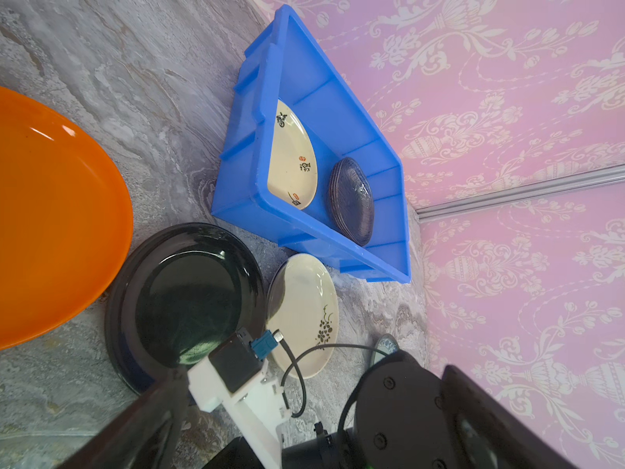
Operator: Find the distance between the black plate near (184, 299) and the camera. I need it in centimeters. Number only.
Robot: 24
Operator: Find the distance between point (134, 174) and the camera. I need it in centimeters. Number only.
Robot: 24
Operator: Find the distance between point (612, 59) and the camera. I need it in centimeters. Number only.
Robot: 46
Operator: Find the distance between point (69, 69) and the camera. I need it in centimeters. Number only.
Robot: 21
Operator: Find the distance between point (121, 435) and the camera. I need it in centimeters. Number only.
Robot: 7
Operator: Find the distance between point (145, 159) and the camera. I need it in centimeters. Number only.
Robot: 24
Operator: farther from camera: point (441, 311) than point (192, 392)?
Robot: Yes.
Operator: How far is it from point (192, 392) over to point (134, 174)? I need it in centimeters. Number only.
Robot: 18
